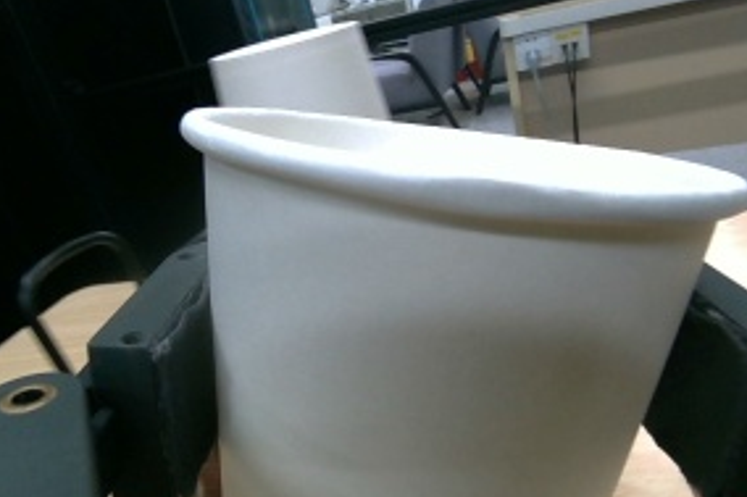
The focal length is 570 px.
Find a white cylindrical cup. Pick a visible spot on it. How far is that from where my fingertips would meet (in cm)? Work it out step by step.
Where the fingertips would meet: at (422, 277), depth ≈ 11.2 cm
White cylindrical cup: at (453, 269), depth ≈ 5.3 cm
Forward = object depth − fingertip depth = 5.3 − 11.2 = -5.9 cm
Right of the fingertips ≈ -0.2 cm
Down from the fingertips ≈ -0.4 cm
Straight-line distance = √(forward² + right² + down²) = √((-5.9)² + (-0.2)² + (-0.4)²) = 5.9 cm
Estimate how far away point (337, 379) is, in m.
0.061
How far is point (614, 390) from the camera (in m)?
0.064
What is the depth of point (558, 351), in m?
0.058
